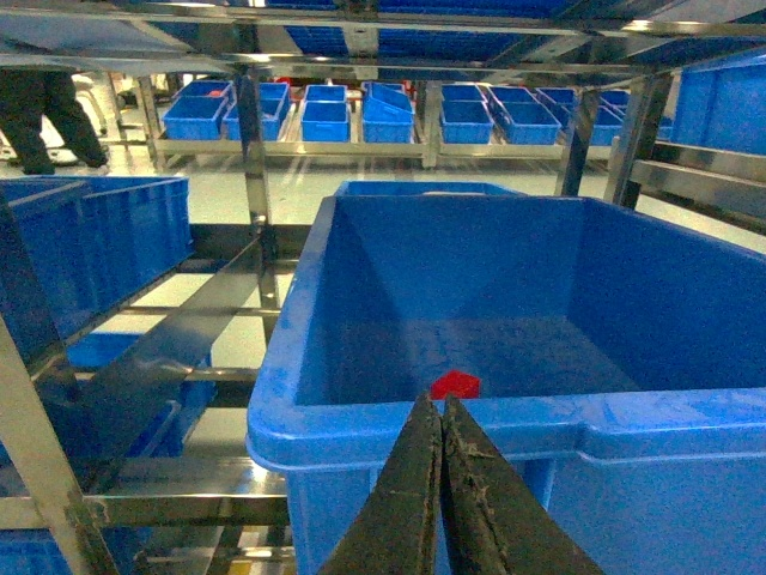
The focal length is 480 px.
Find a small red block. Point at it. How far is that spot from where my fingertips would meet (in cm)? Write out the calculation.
Where the fingertips would meet: pixel (437, 406), depth ≈ 10.1 cm
Small red block: pixel (463, 386), depth ≈ 44.2 cm
Forward = object depth - fingertip depth = 44.2 - 10.1 = 34.1 cm
Right of the fingertips ≈ 5.5 cm
Down from the fingertips ≈ 5.8 cm
Total distance = √(forward² + right² + down²) = √(34.1² + 5.5² + 5.8²) = 35.0 cm
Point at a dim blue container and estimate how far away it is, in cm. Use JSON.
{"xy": [666, 425], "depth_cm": 16.3}
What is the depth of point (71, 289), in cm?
60.6
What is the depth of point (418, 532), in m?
0.06
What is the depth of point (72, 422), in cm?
36.9
